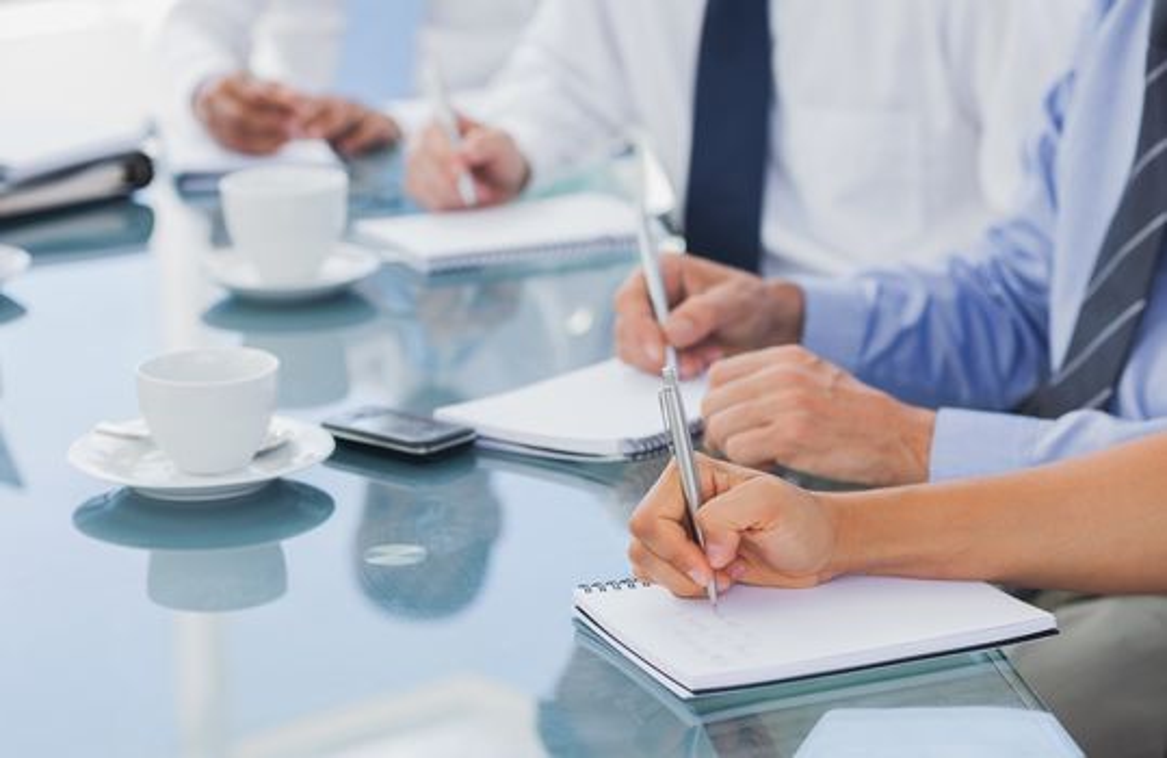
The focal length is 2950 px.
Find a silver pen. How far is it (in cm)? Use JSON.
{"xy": [685, 460], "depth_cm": 144.3}
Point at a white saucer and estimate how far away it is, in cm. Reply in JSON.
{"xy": [191, 488], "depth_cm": 157.2}
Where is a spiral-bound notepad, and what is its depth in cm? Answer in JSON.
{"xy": [802, 629], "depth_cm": 141.7}
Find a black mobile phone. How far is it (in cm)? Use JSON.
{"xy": [399, 432], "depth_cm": 167.5}
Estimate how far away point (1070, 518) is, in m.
1.534
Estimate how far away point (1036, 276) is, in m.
1.989
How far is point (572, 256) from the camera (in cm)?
214.8
